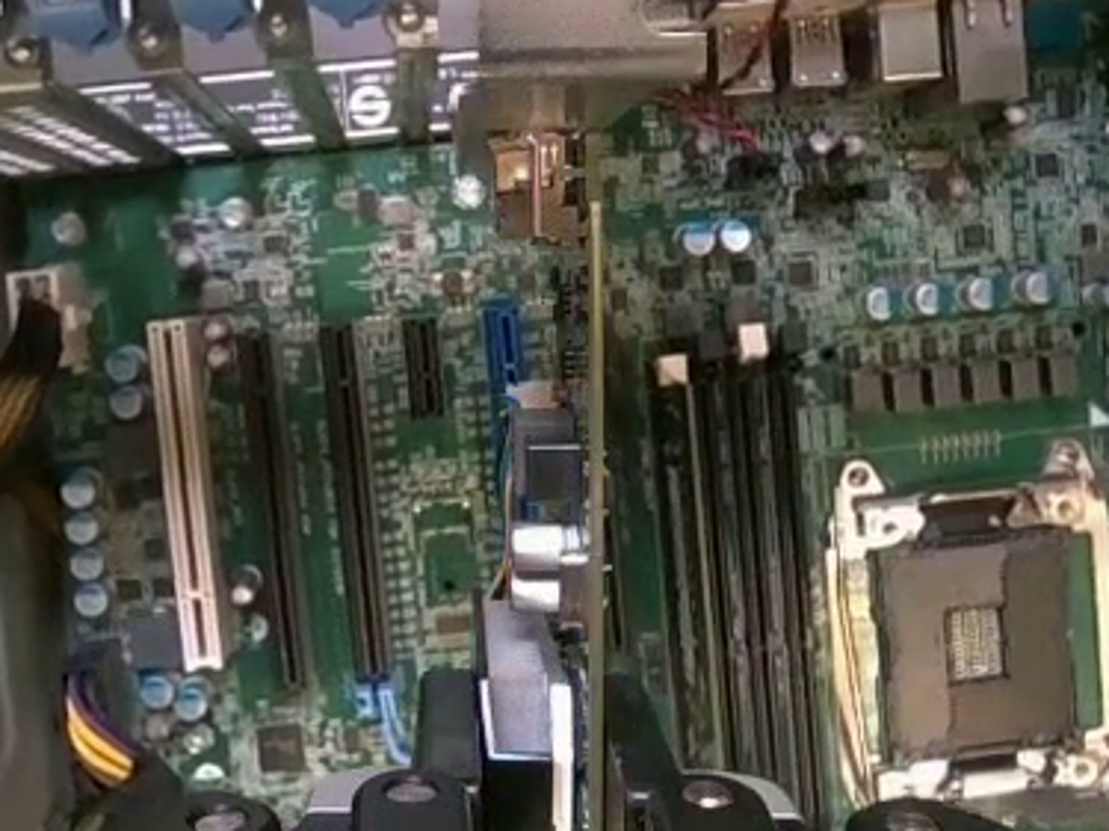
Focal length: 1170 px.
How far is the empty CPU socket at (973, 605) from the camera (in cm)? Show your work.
True size ≈ 7.9 cm
Edges: (964, 491), (988, 795)
Size in the image = √((988 - 964)² + (795 - 491)²) = 305 px
Depth = focal length · true size / size in the image = 1170 · 7.9 / 305 = 30.3 cm
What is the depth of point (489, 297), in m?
0.30
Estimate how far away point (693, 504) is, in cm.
29.7
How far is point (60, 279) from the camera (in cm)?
27.3
